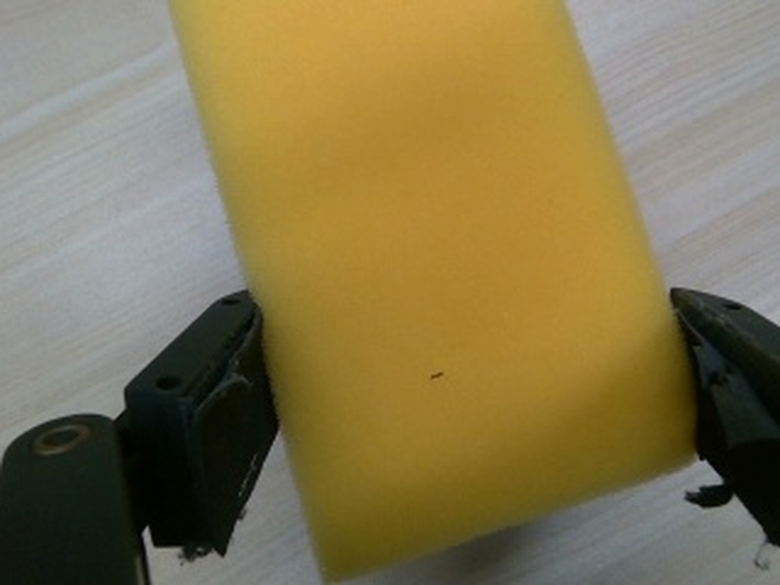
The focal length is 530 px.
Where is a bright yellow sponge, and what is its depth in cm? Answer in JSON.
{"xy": [476, 359], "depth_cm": 8.6}
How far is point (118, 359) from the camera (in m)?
0.14
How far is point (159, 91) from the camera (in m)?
0.16
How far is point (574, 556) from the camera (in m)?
0.14
